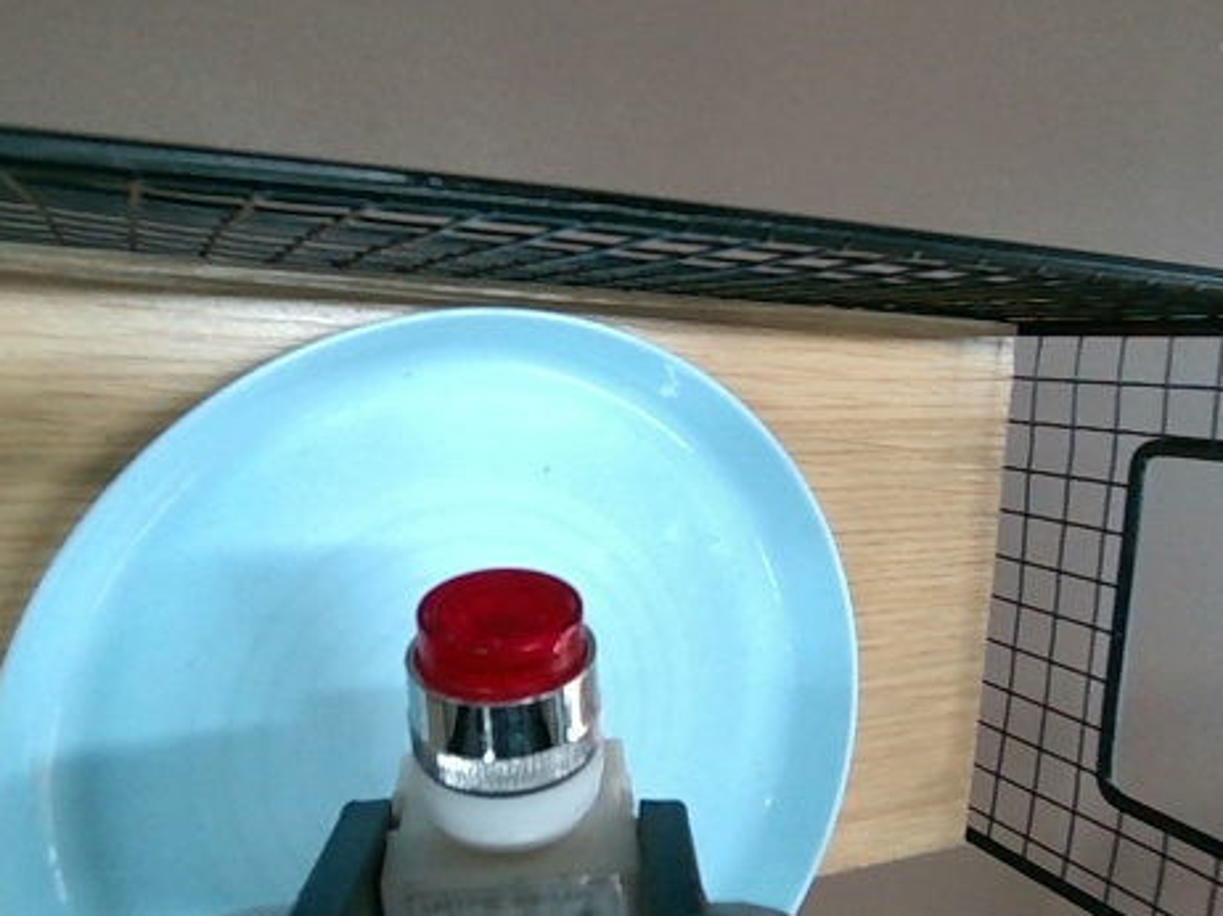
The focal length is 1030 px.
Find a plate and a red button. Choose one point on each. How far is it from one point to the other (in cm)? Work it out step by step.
Plate: pixel (205, 684), depth ≈ 20.4 cm
Red button: pixel (504, 639), depth ≈ 13.3 cm
Difference in the image plane ≈ 6.8 cm
Depth difference = 20.4 - 13.3 = 7.1 cm
Distance = sqrt(difference in the image plane^2 + depth difference^2) = sqrt(6.8^2 + 7.1^2) = 9.8 cm
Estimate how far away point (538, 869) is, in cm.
13.9
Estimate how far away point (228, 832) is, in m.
0.209
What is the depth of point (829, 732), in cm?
25.7
